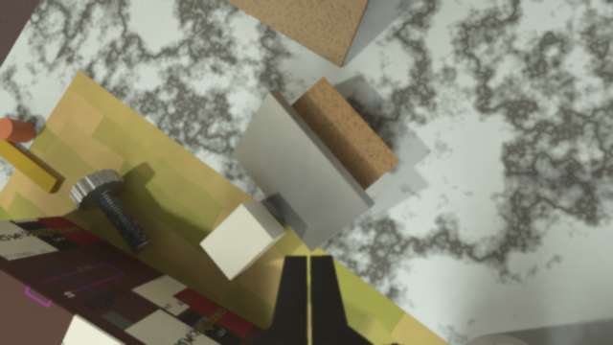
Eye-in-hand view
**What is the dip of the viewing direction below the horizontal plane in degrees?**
80 degrees

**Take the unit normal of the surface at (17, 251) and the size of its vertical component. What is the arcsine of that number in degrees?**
0 degrees

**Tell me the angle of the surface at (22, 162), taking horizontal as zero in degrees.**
1 degree

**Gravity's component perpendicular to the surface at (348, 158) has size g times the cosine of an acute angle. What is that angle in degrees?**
0 degrees

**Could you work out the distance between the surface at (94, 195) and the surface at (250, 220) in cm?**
14 cm

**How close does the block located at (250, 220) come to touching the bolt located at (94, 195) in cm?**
5 cm

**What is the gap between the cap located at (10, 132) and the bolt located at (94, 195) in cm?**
9 cm

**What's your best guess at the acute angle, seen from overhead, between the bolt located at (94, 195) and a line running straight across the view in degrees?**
48 degrees

